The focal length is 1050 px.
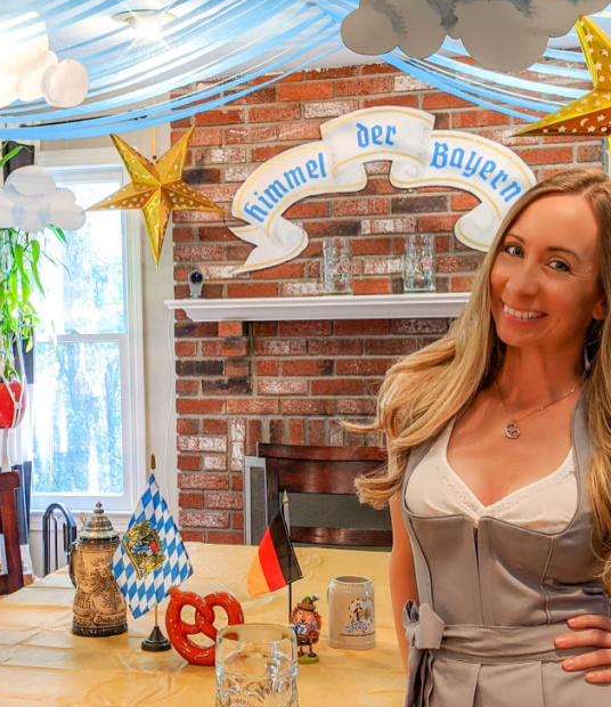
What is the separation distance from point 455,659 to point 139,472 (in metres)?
3.33

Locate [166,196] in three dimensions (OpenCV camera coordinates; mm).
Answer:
(-452, -512, 3392)

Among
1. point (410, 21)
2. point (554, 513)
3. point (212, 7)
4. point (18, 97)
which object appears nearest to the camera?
point (554, 513)

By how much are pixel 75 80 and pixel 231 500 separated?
2.31 meters

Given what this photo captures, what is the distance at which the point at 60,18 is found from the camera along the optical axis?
9.11 ft

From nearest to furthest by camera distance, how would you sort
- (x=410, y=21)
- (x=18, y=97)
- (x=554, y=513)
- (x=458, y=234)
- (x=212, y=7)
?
1. (x=554, y=513)
2. (x=410, y=21)
3. (x=18, y=97)
4. (x=212, y=7)
5. (x=458, y=234)

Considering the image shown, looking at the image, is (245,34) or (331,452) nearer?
(331,452)

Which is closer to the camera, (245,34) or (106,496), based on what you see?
(245,34)

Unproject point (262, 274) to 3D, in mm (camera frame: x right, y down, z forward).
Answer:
(-176, -325, 4288)

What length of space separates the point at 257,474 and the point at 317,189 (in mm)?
1179

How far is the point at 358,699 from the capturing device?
5.47 feet

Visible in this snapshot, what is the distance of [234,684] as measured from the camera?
129 centimetres

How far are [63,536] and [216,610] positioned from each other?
115 inches

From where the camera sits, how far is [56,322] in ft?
15.4

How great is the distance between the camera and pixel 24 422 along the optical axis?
4.44 m

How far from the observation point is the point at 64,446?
4.72m

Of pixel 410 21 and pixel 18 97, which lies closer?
pixel 410 21

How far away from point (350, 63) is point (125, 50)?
120cm

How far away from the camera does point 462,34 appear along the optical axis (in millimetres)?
1889

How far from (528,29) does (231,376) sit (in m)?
2.71

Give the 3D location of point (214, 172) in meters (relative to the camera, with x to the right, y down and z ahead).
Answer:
(-0.38, -0.75, 4.31)

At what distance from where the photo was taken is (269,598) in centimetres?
223

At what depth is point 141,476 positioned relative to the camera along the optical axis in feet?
15.0
